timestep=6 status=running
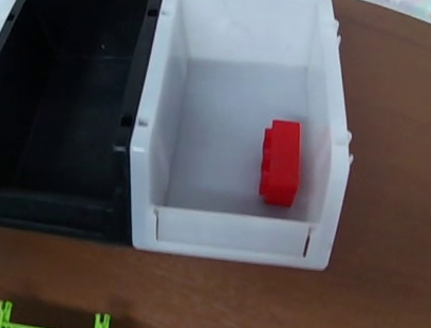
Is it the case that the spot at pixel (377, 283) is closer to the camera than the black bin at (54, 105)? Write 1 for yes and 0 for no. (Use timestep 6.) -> 1
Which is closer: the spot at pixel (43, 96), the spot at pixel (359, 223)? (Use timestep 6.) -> the spot at pixel (359, 223)
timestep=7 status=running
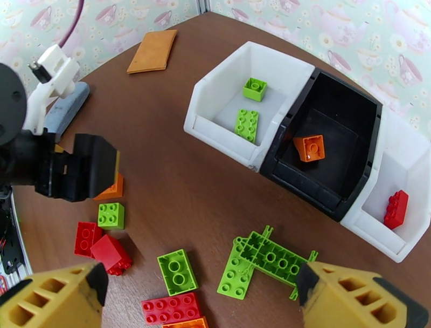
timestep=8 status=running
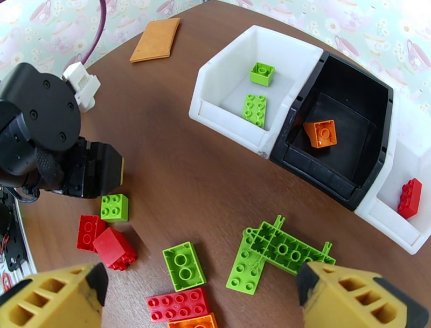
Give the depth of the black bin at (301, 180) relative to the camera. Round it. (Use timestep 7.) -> 24 cm
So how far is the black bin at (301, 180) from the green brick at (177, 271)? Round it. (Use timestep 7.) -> 17 cm
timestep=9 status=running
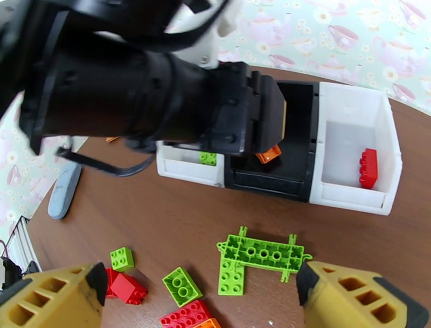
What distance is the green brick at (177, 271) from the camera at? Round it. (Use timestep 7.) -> 23 cm
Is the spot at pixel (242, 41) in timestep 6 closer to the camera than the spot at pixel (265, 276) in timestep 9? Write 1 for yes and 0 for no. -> 0
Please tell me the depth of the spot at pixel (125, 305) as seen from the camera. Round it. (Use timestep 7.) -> 23 cm
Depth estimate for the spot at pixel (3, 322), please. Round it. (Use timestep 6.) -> 24 cm
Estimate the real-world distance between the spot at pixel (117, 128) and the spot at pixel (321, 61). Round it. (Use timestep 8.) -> 33 cm
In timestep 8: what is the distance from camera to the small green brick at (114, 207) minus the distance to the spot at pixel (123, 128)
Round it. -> -8 cm
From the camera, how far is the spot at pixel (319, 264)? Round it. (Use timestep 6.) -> 25 cm
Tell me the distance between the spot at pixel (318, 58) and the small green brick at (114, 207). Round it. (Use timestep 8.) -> 33 cm
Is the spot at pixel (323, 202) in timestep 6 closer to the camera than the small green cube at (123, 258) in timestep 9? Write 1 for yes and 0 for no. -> 1
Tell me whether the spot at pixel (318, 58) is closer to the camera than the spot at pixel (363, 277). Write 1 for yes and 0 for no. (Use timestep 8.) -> 0
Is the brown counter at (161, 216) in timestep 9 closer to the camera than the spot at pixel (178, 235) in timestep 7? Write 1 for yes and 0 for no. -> 0
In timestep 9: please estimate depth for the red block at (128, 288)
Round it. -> 27 cm
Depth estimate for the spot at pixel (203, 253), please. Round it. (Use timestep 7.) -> 26 cm
